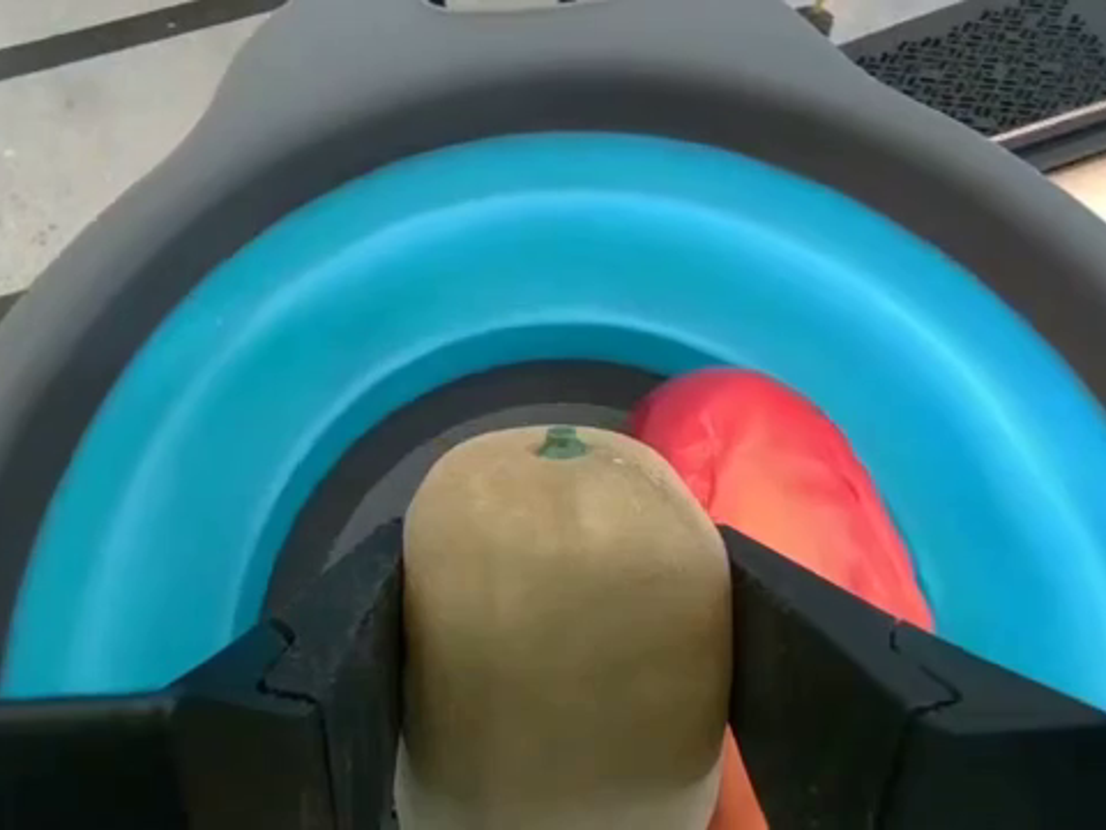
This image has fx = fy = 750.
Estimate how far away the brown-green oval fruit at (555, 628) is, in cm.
8.6
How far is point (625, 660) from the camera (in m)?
0.082
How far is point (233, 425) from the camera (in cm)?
12.9
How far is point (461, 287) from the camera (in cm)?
14.7
